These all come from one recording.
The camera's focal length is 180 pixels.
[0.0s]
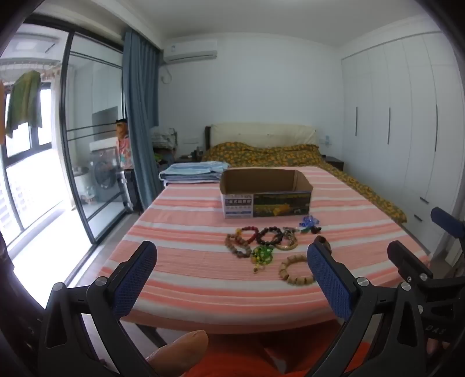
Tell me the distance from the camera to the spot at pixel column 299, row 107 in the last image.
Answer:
8.3 feet
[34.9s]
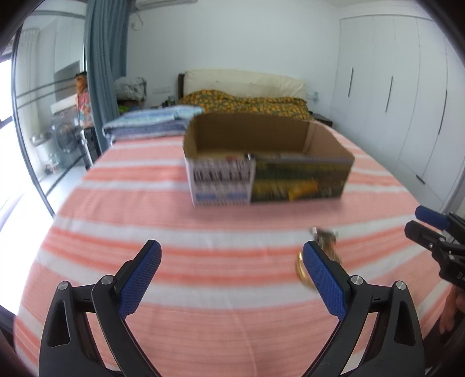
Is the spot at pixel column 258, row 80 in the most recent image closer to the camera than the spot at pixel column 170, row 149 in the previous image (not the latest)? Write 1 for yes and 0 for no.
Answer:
1
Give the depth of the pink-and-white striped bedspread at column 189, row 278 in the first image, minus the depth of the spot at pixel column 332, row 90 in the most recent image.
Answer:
-6.4 feet
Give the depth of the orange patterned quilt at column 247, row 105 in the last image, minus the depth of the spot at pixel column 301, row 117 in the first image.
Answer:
-1.9 feet
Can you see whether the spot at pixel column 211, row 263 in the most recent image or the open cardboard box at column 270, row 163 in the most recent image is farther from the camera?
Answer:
The open cardboard box at column 270, row 163 in the most recent image
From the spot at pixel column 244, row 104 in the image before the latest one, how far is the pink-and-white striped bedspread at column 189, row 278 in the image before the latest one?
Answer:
8.9 feet
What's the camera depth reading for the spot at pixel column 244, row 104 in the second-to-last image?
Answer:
8.4 feet
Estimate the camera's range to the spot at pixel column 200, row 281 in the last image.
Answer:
0.6 feet
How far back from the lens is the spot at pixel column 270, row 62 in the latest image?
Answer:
6.5 feet
